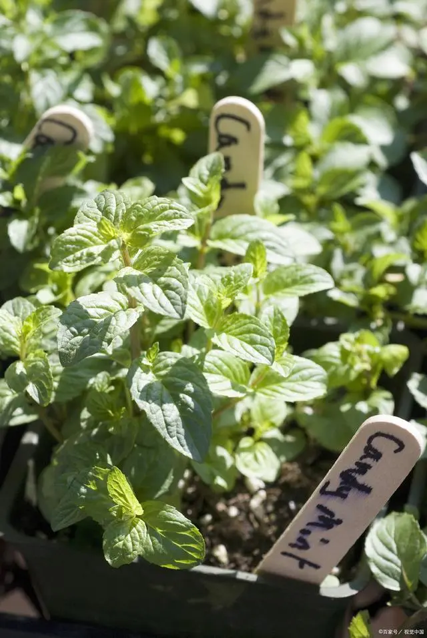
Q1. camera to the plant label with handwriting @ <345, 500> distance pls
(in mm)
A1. Approximately 309 millimetres

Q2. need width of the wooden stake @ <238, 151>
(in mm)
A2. Approximately 17 millimetres

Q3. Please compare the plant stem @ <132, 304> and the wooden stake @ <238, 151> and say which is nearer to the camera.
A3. The plant stem

